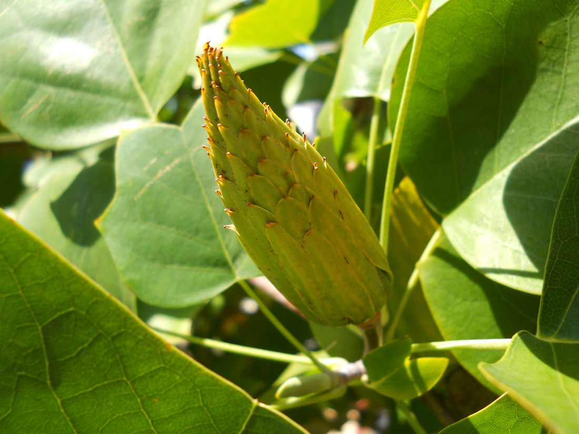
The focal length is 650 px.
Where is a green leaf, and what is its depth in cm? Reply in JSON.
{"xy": [171, 218], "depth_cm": 15.1}
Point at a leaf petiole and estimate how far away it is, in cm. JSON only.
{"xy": [241, 349], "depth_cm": 14.4}
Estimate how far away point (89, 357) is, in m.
0.106
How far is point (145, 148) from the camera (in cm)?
15.6
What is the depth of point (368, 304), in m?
0.117
